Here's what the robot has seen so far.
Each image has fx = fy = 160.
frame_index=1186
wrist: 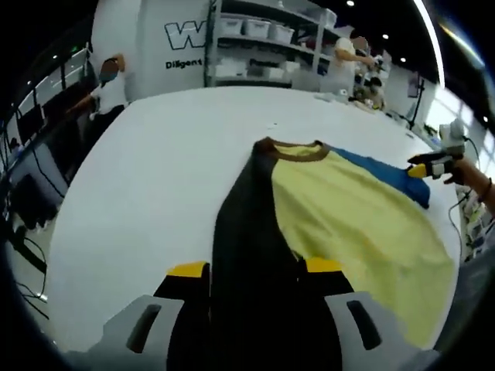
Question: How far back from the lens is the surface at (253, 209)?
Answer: About 17.0 cm

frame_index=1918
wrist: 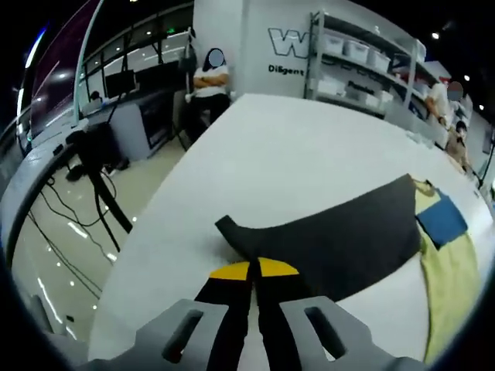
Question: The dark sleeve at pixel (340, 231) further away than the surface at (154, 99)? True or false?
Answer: False

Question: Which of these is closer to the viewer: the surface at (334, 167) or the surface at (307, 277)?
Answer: The surface at (307, 277)

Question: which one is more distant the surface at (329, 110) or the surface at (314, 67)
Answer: The surface at (314, 67)

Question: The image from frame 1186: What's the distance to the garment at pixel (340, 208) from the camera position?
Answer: About 18.9 cm

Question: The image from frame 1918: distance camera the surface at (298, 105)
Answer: About 65.2 cm

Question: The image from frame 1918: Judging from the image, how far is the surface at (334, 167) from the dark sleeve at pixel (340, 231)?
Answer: About 16.0 cm

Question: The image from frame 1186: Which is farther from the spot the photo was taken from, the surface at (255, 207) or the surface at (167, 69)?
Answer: The surface at (167, 69)

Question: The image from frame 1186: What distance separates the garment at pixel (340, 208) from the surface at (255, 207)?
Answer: About 11.4 cm

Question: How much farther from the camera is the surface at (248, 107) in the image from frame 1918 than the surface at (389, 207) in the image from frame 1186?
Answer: 38.5 cm

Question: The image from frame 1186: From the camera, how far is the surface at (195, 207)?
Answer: About 18.2 cm

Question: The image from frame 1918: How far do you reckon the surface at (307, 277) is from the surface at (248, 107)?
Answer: About 60.2 cm

